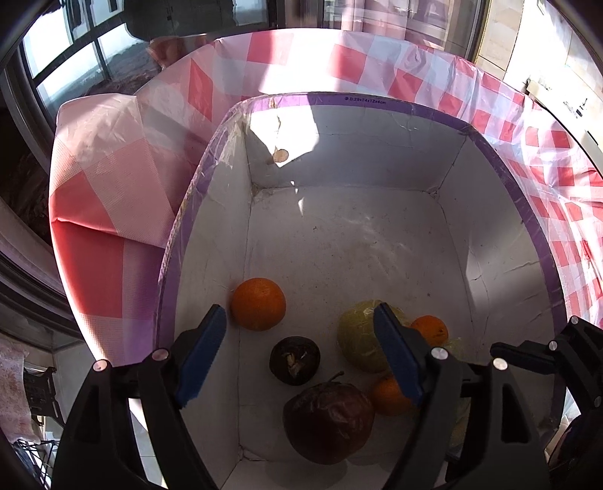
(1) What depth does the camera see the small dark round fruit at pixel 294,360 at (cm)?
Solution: 16.4 cm
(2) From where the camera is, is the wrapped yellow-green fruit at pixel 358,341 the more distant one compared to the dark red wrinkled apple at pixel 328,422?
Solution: yes
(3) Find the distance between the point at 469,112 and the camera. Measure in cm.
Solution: 31.9 cm
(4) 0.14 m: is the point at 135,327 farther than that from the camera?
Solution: no
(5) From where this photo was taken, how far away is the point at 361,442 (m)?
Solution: 0.108 m
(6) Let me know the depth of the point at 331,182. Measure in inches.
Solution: 10.6 in
